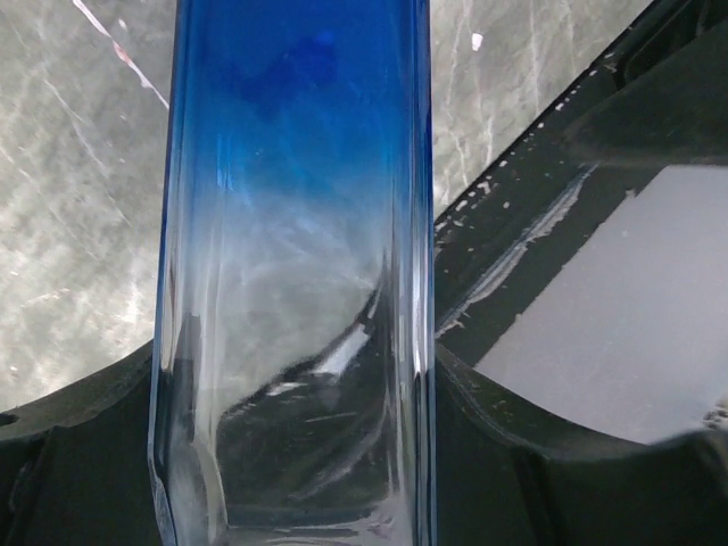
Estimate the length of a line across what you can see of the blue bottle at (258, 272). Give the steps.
Real span ≈ 5.6 cm
Edge pixels: (162, 272), (429, 272)
Span in pixels = 429 - 162 = 267 px
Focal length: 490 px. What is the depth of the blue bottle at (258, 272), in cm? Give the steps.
Depth = focal length * real span / span in pixels = 490 * 5.6 / 267 = 10.3 cm
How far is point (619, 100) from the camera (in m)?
0.16
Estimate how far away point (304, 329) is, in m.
0.10
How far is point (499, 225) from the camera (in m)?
0.35
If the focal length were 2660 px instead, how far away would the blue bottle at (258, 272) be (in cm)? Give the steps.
Depth = focal length * real span / span in pixels = 2660 * 5.6 / 267 = 55.8 cm
